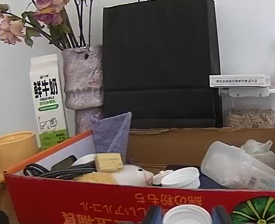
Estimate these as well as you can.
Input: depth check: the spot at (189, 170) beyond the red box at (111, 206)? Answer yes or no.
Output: Yes
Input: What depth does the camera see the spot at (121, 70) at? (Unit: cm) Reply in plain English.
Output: The picture puts the spot at (121, 70) at a depth of 62.7 centimetres.
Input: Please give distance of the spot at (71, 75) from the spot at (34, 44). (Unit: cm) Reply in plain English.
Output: The Euclidean distance from the spot at (71, 75) to the spot at (34, 44) measures 30.2 centimetres.
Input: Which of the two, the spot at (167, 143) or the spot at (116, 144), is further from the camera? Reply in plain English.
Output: Of the spot at (167, 143) and the spot at (116, 144), the more remote from the camera is the spot at (167, 143).
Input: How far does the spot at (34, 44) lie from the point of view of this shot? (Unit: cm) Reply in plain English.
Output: Seen from the camera, the spot at (34, 44) lies at a depth of 86.4 centimetres.
